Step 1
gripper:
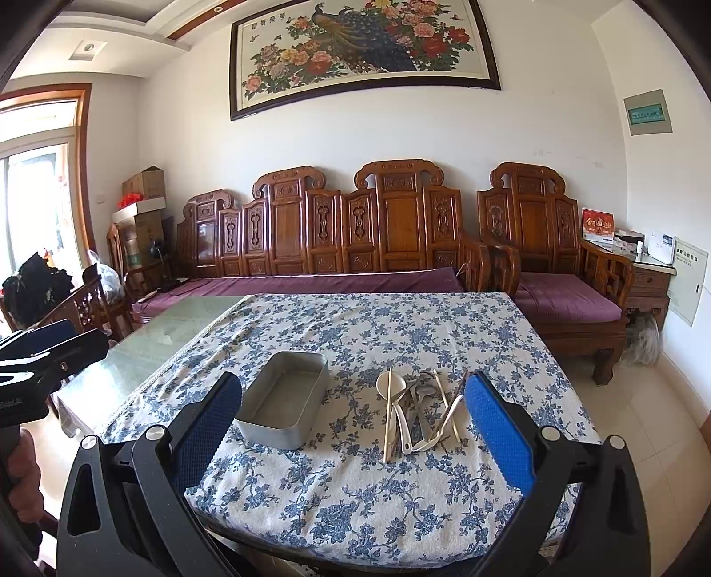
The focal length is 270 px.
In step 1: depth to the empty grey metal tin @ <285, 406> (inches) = 19
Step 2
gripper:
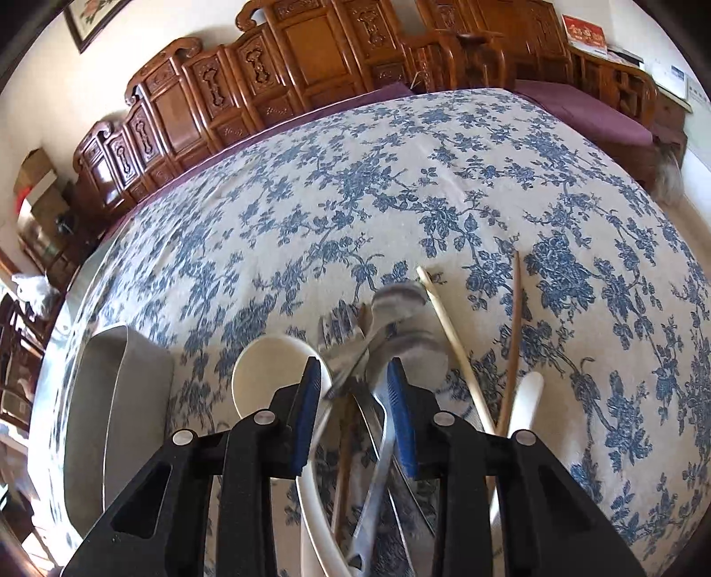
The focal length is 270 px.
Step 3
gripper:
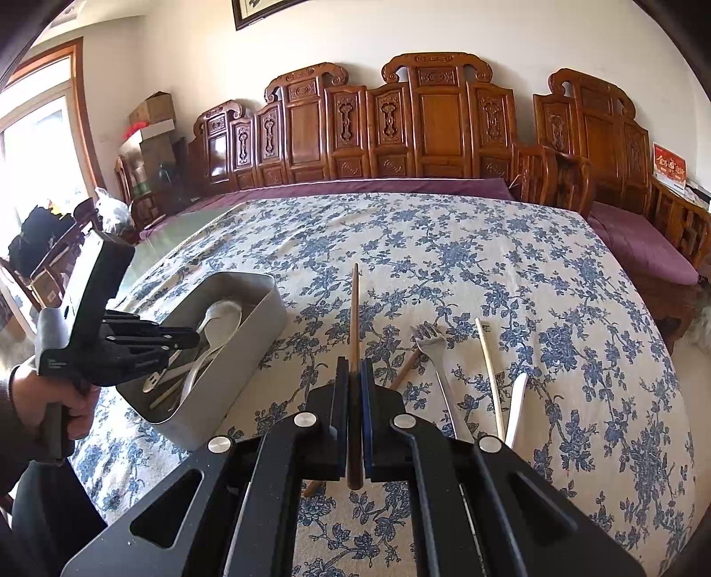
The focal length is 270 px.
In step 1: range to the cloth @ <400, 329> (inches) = 28
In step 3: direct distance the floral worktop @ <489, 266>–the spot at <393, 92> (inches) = 45
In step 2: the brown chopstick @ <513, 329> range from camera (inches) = 5
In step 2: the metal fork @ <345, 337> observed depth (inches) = 7
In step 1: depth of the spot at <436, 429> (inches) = 15
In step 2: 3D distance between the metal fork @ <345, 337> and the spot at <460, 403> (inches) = 3
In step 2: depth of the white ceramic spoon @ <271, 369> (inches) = 6
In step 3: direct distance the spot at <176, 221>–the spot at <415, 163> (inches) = 42
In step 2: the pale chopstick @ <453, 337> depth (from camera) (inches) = 6
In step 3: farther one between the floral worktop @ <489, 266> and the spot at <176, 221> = spot at <176, 221>
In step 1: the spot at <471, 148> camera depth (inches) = 52
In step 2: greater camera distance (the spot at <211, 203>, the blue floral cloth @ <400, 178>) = spot at <211, 203>
